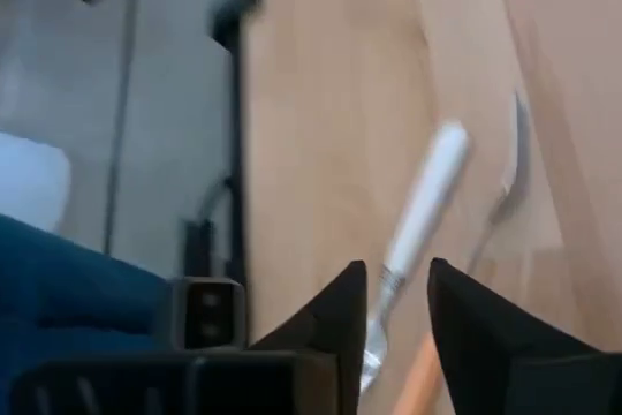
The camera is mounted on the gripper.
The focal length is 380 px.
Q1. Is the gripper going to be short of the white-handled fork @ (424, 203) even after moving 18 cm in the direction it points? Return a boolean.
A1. False

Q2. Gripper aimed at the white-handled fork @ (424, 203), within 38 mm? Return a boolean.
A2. True

